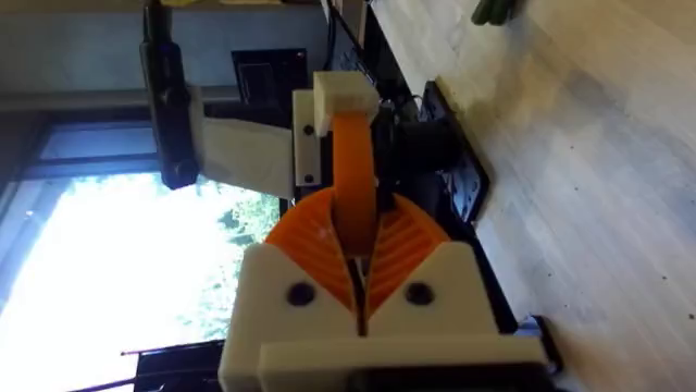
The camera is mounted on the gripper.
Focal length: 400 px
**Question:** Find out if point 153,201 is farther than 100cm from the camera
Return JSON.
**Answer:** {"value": true}

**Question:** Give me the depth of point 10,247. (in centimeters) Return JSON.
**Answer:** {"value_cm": 274.7}

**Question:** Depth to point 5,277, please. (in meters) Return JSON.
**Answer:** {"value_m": 2.640}

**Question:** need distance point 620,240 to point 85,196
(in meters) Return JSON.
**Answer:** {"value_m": 3.561}

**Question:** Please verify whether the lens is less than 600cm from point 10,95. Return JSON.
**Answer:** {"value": true}

